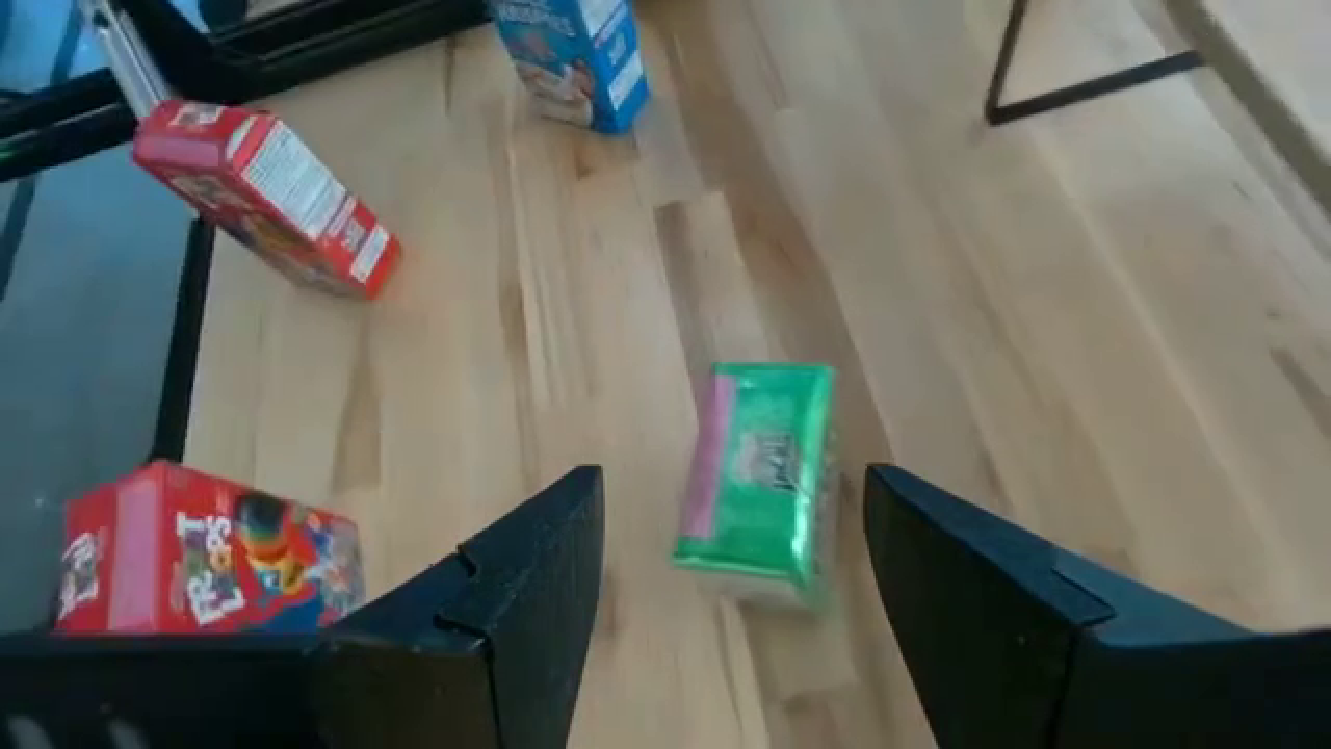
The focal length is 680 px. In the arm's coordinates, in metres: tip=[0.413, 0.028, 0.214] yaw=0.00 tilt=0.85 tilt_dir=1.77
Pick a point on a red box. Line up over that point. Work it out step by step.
Red box: at (229, 157)
Going straight down, the gripper lands at: (790, 592)
Error right in the picture ≈ -0.254 m
Error up in the picture ≈ 0.209 m
Picture right, in the arm's axes = (cos(yaw), sin(yaw)) = (cos(0.00), sin(0.00)) = (1.000, 0.000)
Picture up, in the arm's axes = (-sin(yaw), cos(yaw)) = (0.000, 1.000)
Move = error right · picture right + error up · picture up = -0.254 · (1.000, 0.000) + 0.209 · (0.000, 1.000) = (-0.254, 0.209) m
Goal = tip + move = (0.413, 0.028) + (-0.254, 0.209) = (0.159, 0.237) m
Length of the move = √((-0.254)² + 0.209²) = 0.329 m
Lined up already (within 0.02 m)? 0.329 ≥ 0.02, so no
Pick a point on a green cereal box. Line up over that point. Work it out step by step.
Green cereal box: at (755, 529)
Going straight down, the gripper lands at: (790, 592)
Error right in the picture ≈ -0.009 m
Error up in the picture ≈ 0.018 m
Picture right, in the arm's axes = (cos(yaw), sin(yaw)) = (cos(0.00), sin(0.00)) = (1.000, 0.000)
Picture up, in the arm's axes = (-sin(yaw), cos(yaw)) = (0.000, 1.000)
Move = error right · picture right + error up · picture up = -0.009 · (1.000, 0.000) + 0.018 · (0.000, 1.000) = (-0.009, 0.018) m
Goal = tip + move = (0.413, 0.028) + (-0.009, 0.018) = (0.404, 0.046) m
Length of the move = √((-0.009)² + 0.018²) = 0.02012 m
Lined up already (within 0.02 m)? 0.02012 ≥ 0.02, so no
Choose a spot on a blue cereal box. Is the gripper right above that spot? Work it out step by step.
Blue cereal box: at (570, 38)
Going straight down, the gripper lands at: (790, 592)
Error right in the picture ≈ -0.103 m
Error up in the picture ≈ 0.312 m
Picture right, in the arm's axes = (cos(yaw), sin(yaw)) = (cos(0.00), sin(0.00)) = (1.000, 0.000)
Picture up, in the arm's axes = (-sin(yaw), cos(yaw)) = (0.000, 1.000)
Move = error right · picture right + error up · picture up = -0.103 · (1.000, 0.000) + 0.312 · (0.000, 1.000) = (-0.103, 0.312) m
Goal = tip + move = (0.413, 0.028) + (-0.103, 0.312) = (0.310, 0.340) m
Length of the move = √((-0.103)² + 0.312²) = 0.329 m
Lined up (within 0.02 m)? 0.329 ≥ 0.02, so no
